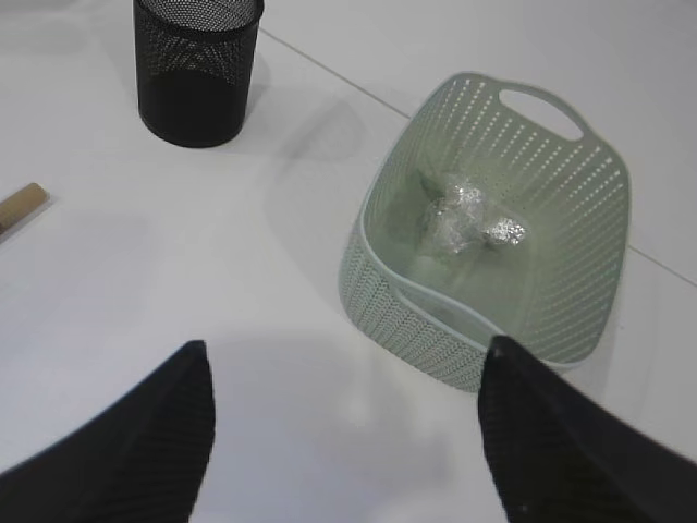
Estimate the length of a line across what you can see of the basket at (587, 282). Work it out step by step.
Physical size ≈ 21.9 cm
Opposite edges: (429, 374), (565, 103)
Apparent size = √((565 − 429)² + (374 − 103)²) = 303 px
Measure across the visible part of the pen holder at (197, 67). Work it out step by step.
Physical size ≈ 7.7 cm
Opposite edges: (136, 74), (251, 74)
Apparent size = 251 − 136 = 115 px
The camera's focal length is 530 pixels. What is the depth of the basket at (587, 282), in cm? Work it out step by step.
Depth = focal length × physical size / apparent size = 530 × 21.9 / 303 = 38.3 cm
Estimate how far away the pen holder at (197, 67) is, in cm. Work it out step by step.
Depth = focal length × physical size / apparent size = 530 × 7.7 / 115 = 35.5 cm
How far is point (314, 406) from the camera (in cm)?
31.7
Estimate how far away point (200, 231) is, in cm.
36.3
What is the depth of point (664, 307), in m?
0.437
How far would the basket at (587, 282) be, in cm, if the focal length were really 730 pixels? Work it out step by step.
Depth = focal length × physical size / apparent size = 730 × 21.9 / 303 = 52.8 cm
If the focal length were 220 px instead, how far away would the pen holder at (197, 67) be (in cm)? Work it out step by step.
Depth = focal length × physical size / apparent size = 220 × 7.7 / 115 = 14.7 cm
